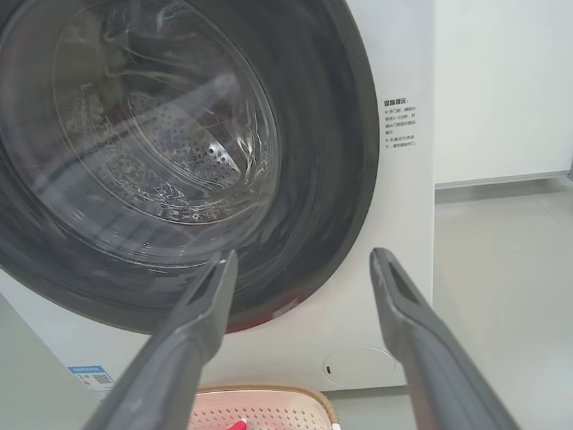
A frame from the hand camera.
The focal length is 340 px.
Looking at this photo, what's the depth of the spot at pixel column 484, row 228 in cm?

Somewhere near 94.6 cm.

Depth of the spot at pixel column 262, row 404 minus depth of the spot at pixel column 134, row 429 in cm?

Around 39.6 cm deeper.

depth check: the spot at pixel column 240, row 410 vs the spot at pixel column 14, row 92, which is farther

The spot at pixel column 240, row 410, by depth.

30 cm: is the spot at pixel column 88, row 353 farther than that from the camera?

yes

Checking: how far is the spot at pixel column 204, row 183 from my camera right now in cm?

Approximately 43.7 cm.

